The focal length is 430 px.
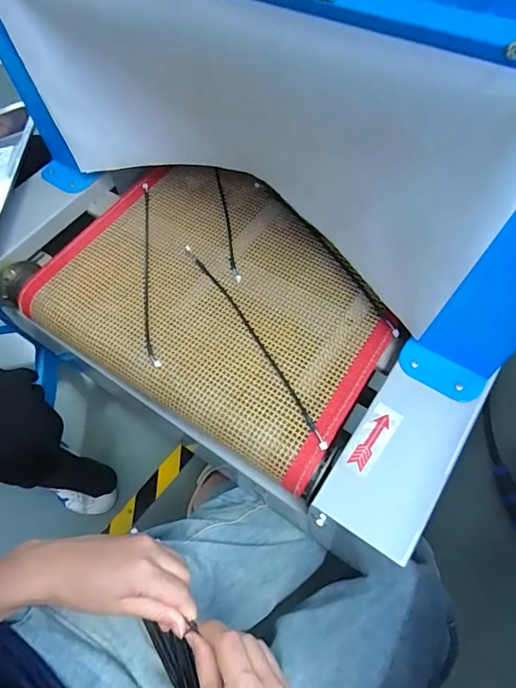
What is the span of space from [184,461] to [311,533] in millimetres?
539

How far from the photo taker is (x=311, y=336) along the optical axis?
460mm

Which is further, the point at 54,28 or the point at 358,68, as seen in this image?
the point at 54,28

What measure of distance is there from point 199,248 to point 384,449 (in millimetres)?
305

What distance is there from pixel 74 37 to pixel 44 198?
0.224 meters

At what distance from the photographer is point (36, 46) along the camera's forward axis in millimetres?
456

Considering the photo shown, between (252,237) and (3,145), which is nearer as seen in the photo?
(252,237)

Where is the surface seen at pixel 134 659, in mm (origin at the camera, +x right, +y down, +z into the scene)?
(-110, 281, 385)

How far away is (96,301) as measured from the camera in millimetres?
502

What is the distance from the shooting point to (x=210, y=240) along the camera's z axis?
524mm

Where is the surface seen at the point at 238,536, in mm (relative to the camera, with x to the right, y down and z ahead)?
(-22, 216, 485)

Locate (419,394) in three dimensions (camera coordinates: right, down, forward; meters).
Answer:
(0.152, 0.048, 0.407)

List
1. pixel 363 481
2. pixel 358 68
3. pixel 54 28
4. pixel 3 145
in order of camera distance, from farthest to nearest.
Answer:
pixel 3 145 > pixel 54 28 > pixel 363 481 > pixel 358 68

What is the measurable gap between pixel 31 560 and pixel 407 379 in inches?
13.71

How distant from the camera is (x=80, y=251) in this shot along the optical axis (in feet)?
1.725

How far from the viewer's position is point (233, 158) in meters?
0.479

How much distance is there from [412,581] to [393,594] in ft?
0.100

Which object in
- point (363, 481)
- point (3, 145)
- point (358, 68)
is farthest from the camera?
point (3, 145)

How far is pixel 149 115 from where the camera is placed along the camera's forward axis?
447 mm

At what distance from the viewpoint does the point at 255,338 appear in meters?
0.461

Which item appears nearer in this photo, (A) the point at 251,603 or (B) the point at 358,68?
(B) the point at 358,68

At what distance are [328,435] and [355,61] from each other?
0.293m

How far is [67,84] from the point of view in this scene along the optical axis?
47.6cm
